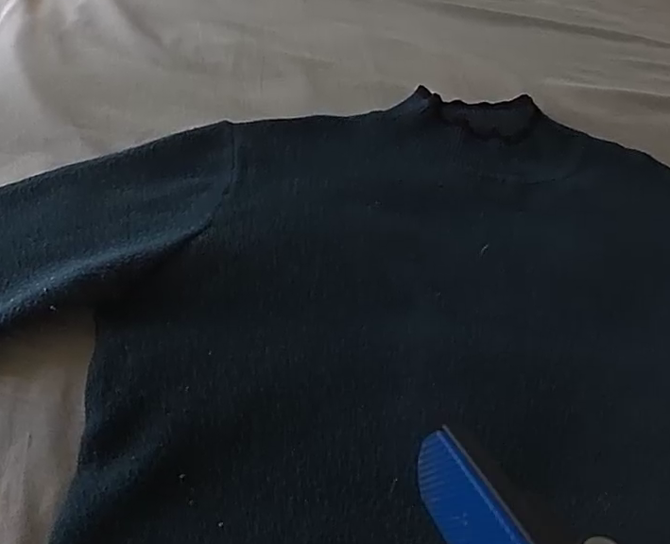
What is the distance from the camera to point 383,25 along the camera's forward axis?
1.883ft

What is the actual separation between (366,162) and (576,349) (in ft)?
0.583

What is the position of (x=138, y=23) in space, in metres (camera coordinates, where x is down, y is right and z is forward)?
(-0.258, -0.191, 0.530)

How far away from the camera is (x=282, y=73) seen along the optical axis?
46.6 centimetres

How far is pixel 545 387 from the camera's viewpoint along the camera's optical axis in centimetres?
26.9

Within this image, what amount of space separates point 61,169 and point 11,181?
0.042m

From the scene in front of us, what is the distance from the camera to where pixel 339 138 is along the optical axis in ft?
1.283

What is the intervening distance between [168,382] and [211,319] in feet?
0.127

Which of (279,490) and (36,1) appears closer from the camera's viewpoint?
(279,490)

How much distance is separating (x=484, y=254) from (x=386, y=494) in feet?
0.511

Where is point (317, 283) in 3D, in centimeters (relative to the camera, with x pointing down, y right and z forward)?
(0.6, -0.9, 28.9)

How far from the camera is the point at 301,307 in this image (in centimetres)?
27.7

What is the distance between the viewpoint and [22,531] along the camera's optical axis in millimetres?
184

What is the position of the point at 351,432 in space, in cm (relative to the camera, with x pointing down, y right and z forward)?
(6.7, 0.9, 23.9)

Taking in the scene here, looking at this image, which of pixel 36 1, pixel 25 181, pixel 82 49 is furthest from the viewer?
pixel 36 1

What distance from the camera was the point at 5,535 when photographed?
0.181 metres

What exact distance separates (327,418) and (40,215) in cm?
19.0

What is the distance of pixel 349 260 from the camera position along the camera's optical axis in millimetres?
304

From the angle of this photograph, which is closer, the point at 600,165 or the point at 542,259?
the point at 542,259

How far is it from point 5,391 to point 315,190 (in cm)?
20.5

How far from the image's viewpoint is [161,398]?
0.231 meters

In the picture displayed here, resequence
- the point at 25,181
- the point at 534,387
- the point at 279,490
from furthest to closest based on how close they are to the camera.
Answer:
the point at 25,181
the point at 534,387
the point at 279,490

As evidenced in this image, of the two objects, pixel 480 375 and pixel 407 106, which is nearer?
pixel 480 375
